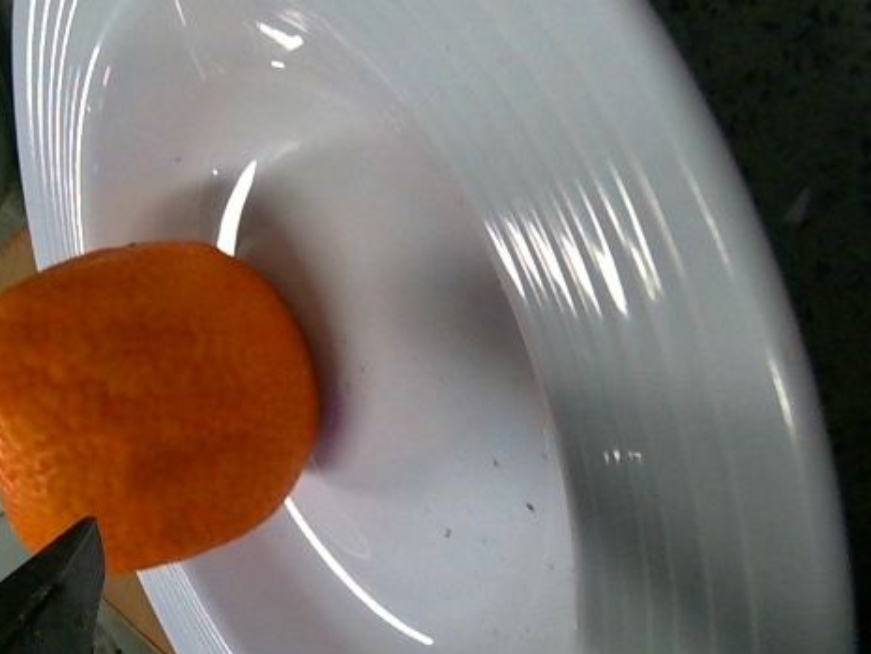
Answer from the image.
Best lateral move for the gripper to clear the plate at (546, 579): left.
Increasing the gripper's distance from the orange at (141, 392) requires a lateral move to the right.
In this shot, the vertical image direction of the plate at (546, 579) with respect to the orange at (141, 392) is down.
